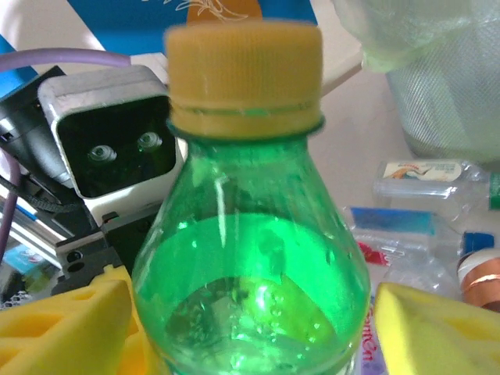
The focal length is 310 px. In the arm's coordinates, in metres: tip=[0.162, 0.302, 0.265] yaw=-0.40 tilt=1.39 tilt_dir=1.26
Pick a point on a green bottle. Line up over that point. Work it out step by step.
Green bottle: at (251, 279)
Going straight down, the gripper lands at: (252, 297)
Offset right in the image ≈ 0.013 m
Offset up in the image ≈ -0.013 m (measured in the arm's xy plane; from this camera angle, the point appears above the landing spot)
Image right, in the arm's axes = (cos(yaw), sin(yaw)) = (cos(-0.40), sin(-0.40)) = (0.921, -0.389)
Image up, in the arm's axes = (-sin(yaw), cos(yaw)) = (0.389, 0.921)
Move = offset right × image right + offset up × image up = 0.013 × (0.921, -0.389) + (-0.013) × (0.389, 0.921) = (0.007, -0.017) m
Goal = tip + move = (0.162, 0.302) + (0.007, -0.017) = (0.169, 0.285) m
Distance to move = √(0.007² + (-0.017)²) = 0.018 m
Lined up to begin with (within 0.02 m)? 0.018 < 0.02, so yes
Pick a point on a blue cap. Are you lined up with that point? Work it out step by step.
Blue cap: at (476, 241)
Going straight down, the gripper lands at: (252, 297)
Offset right in the image ≈ 0.127 m
Offset up in the image ≈ 0.138 m
Image right, in the arm's axes = (cos(yaw), sin(yaw)) = (cos(-0.40), sin(-0.40)) = (0.921, -0.389)
Image up, in the arm's axes = (-sin(yaw), cos(yaw)) = (0.389, 0.921)
Move = offset right × image right + offset up × image up = 0.127 × (0.921, -0.389) + 0.138 × (0.389, 0.921) = (0.171, 0.078) m
Goal = tip + move = (0.162, 0.302) + (0.171, 0.078) = (0.333, 0.380) m
Distance to move = √(0.171² + 0.078²) = 0.188 m
Lined up (within 0.02 m)? 0.188 ≥ 0.02, so no
